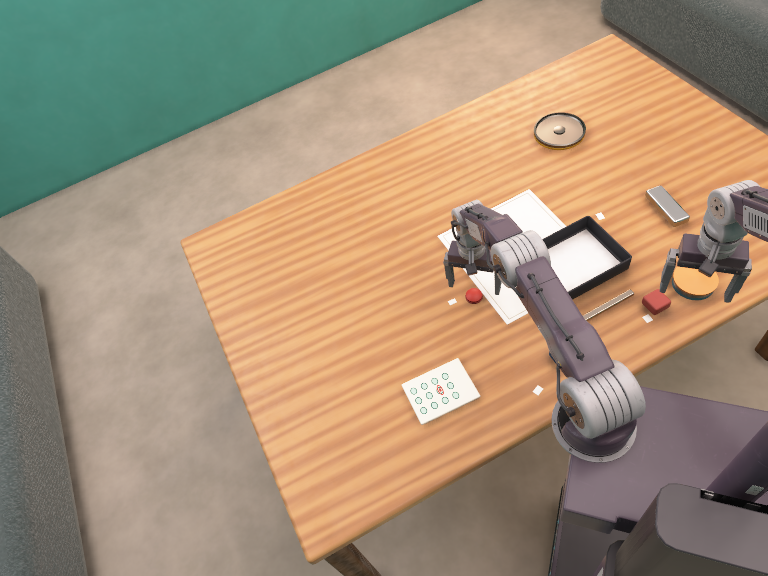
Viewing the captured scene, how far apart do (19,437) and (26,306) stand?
30.54 inches

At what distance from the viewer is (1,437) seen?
78.83 inches

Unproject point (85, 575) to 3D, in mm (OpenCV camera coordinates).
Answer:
(-1008, 971, 2015)

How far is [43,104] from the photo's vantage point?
2.982m

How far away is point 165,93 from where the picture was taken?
10.592ft

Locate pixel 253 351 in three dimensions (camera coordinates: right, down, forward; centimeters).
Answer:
(-35.5, 17.3, 162.4)

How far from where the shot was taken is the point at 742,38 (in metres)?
2.630

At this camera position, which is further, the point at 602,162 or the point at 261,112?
the point at 261,112

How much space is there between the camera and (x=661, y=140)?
5.985 feet

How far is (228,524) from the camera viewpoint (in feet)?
6.927

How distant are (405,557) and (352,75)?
2.657 meters

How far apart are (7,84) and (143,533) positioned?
218.9cm

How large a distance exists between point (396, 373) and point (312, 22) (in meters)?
2.525

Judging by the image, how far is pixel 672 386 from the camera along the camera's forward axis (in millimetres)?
2137

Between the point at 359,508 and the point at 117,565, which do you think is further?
the point at 117,565

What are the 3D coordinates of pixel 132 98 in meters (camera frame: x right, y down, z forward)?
(-1.335, -1.006, 3.165)

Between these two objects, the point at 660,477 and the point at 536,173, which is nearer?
the point at 660,477

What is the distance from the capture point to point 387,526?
2.020 metres

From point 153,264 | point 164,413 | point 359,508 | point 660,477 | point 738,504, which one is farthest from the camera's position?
point 153,264

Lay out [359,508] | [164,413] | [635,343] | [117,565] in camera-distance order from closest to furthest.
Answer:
1. [359,508]
2. [635,343]
3. [117,565]
4. [164,413]

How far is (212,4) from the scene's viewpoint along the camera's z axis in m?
3.019

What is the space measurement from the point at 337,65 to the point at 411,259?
228.9 cm

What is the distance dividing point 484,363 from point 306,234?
69.8 cm
